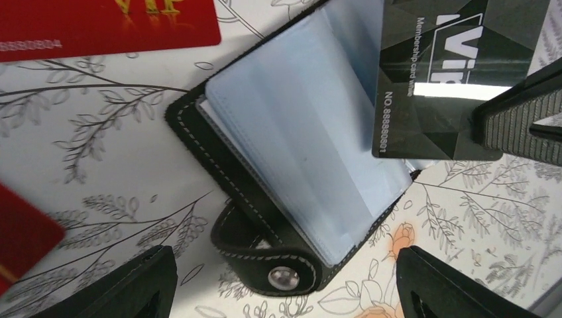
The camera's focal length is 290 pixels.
Q: Which side of the black VIP credit card at pixel column 459, row 44, left or right from the camera's view, can a gripper come in from sideways with no risk of bumping the red VIP card at pixel column 52, row 29?
A: right
Q: After a horizontal mirror of the image, is the black VIP credit card at pixel column 459, row 44 found to the right or left of the red VIP card at pixel column 52, row 29?
A: left
